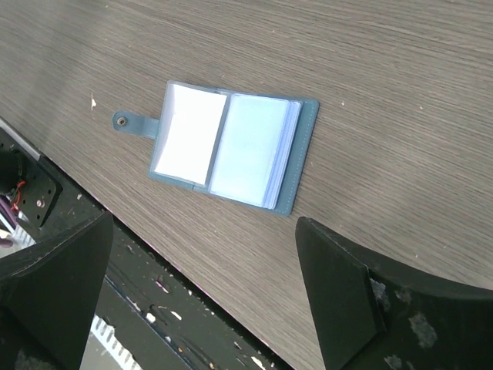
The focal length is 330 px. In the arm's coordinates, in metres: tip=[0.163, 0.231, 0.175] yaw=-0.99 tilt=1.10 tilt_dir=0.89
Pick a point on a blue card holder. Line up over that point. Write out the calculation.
Blue card holder: at (132, 123)
Where the gripper would land: (299, 227)
Error right in the picture ≈ -0.161 m
Error up in the picture ≈ 0.108 m
Picture right, in the arm's axes = (cos(yaw), sin(yaw)) = (cos(-0.99), sin(-0.99)) = (0.549, -0.836)
Picture up, in the arm's axes = (-sin(yaw), cos(yaw)) = (0.836, 0.549)
Move = error right × picture right + error up × picture up = -0.161 × (0.549, -0.836) + 0.108 × (0.836, 0.549) = (0.002, 0.194) m
New position = tip + move = (0.163, 0.231) + (0.002, 0.194) = (0.165, 0.425) m
Distance to move = √(0.002² + 0.194²) = 0.194 m
Lined up before moving (within 0.02 m)? 0.194 ≥ 0.02, so no
